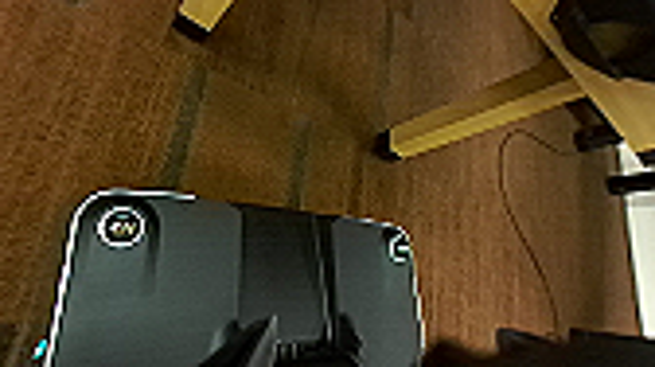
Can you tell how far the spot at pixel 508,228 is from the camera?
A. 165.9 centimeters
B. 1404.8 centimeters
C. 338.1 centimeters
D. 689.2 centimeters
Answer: A
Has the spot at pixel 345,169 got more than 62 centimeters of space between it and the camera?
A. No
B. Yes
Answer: B
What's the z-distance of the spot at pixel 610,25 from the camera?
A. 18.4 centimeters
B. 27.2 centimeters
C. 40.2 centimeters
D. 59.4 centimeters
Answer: C
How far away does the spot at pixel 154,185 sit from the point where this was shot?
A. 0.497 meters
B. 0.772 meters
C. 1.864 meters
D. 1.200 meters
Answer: B
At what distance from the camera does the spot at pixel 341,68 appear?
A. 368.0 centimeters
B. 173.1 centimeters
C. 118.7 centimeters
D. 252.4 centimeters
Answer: C
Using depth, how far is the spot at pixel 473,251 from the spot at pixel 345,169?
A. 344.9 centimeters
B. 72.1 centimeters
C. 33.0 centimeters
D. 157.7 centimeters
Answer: B
